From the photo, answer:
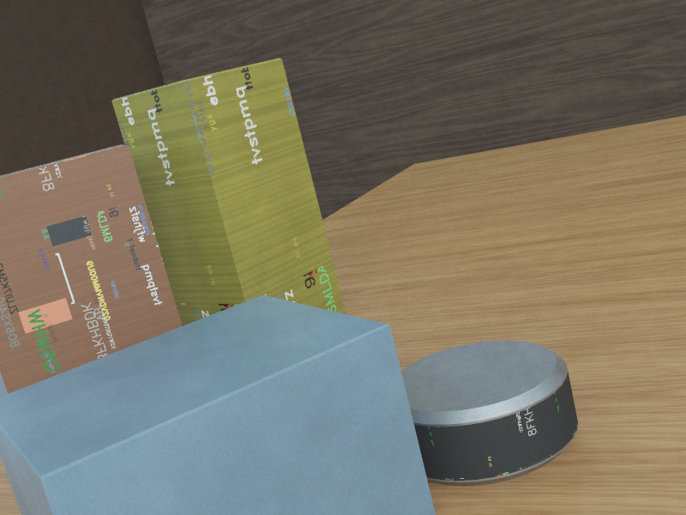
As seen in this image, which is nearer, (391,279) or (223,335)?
(223,335)

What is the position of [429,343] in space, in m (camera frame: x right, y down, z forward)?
(0.055, 0.055, 0.550)

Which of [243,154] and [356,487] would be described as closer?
[356,487]

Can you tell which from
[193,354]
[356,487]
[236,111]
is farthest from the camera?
[236,111]

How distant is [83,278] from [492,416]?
0.200 meters

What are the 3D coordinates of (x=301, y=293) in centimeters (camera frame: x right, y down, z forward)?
(-2.2, 2.0, 46.7)

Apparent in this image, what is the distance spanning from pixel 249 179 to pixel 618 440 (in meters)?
0.216

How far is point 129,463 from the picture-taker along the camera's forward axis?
260mm

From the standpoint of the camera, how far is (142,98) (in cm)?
43.7

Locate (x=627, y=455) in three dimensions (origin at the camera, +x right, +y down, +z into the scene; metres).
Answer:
(0.119, 0.082, 0.361)

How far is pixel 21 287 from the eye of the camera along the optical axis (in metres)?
0.401

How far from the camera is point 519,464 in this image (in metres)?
0.359

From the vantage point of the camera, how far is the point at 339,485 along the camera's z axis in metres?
0.300

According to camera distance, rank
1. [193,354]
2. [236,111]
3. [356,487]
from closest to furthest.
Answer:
[356,487]
[193,354]
[236,111]

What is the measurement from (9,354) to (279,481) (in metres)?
0.180

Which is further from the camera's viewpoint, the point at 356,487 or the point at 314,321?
the point at 314,321

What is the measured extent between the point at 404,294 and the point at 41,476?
44.5 centimetres

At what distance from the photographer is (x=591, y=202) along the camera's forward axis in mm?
817

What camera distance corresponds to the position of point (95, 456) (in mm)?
254

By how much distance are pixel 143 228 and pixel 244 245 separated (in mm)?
52

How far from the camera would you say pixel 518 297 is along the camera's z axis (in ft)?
1.957

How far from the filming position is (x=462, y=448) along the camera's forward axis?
14.12 inches

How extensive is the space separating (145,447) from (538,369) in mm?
187
